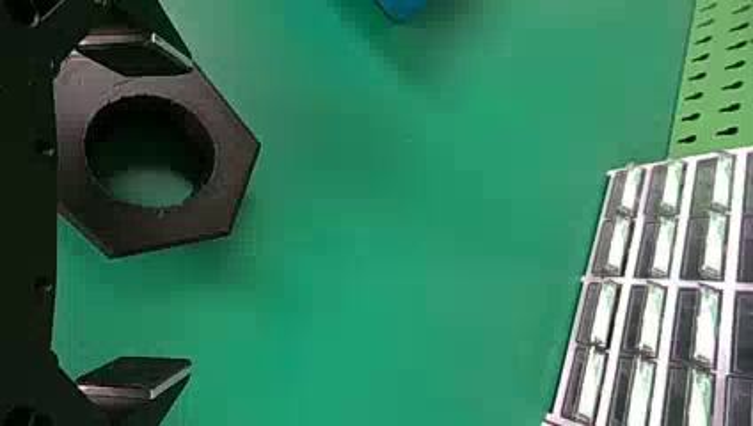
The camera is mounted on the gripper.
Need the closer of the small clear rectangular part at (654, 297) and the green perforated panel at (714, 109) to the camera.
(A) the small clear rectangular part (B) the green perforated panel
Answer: A
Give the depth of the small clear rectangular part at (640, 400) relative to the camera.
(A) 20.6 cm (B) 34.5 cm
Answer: B
